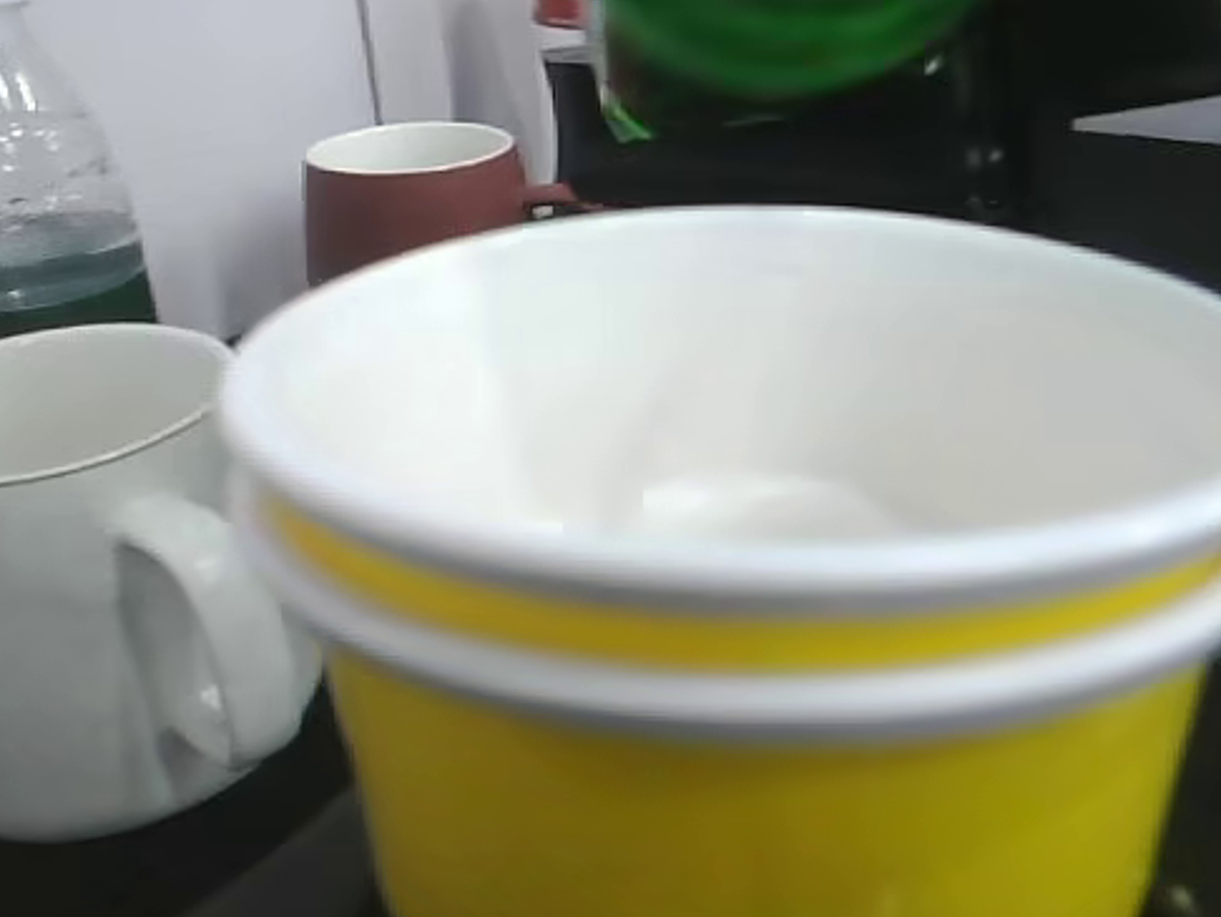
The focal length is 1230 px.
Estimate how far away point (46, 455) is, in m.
0.29
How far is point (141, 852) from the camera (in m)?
0.25
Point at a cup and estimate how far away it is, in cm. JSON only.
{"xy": [111, 669], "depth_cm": 24.8}
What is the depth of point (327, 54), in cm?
54.4
